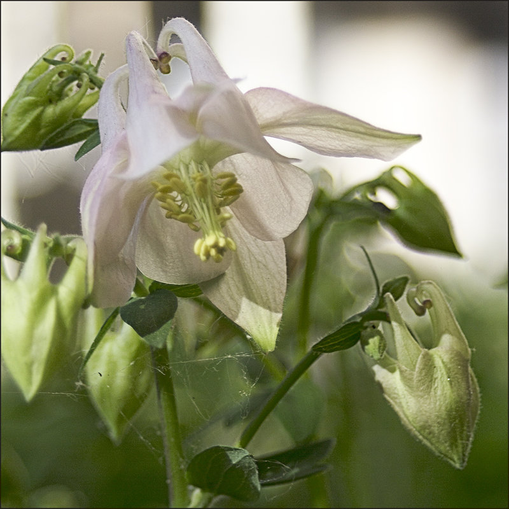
Give me the depth of the small green leaflet at (406, 214). Report lengths in mm. Estimated at 205 millimetres.
Tell me which of the white petal at (323, 127) and the green stem at (308, 283) is more distant from the lens. The green stem sits farther back.
For this image, determine the depth of the green flower bud at (431, 378). Report lengths in mm. That's 168 millimetres.
Kindly provide the distance between the green stem at (308, 283) and the green flower bud at (431, 378). Report lengths in mm. It's about 53 millimetres.
The spot at (195, 170) — depth, in mm? 163 millimetres from the camera.
Which is at a greater distance from the camera, the spot at (349, 273) or the spot at (36, 189)? The farther one is the spot at (349, 273).
dist the small green leaflet at (406, 214) to the white petal at (323, 127), in mm? They're about 54 millimetres apart.
